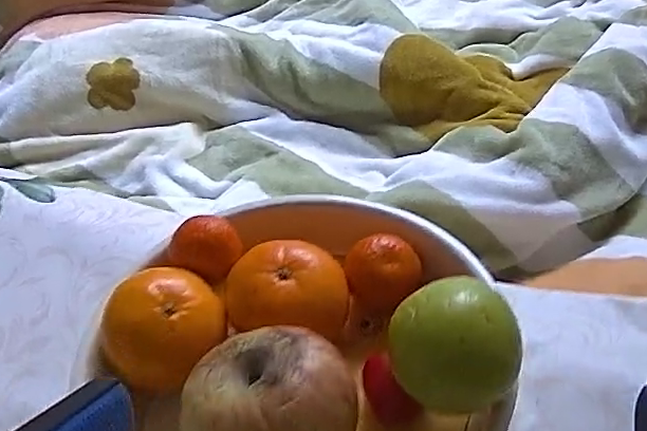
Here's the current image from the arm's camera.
### Scanning the picture right to left like Arabic text, which would you reach first, the green fruit @ [451, 330] or the large yellowish apple @ [270, 410]? Answer in JSON.
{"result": "the green fruit"}

### To set a block down between the large yellowish apple @ [270, 410] and the green fruit @ [451, 330] in the image, which side of the green fruit @ [451, 330] should it go on, right or left? Answer in JSON.
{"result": "left"}

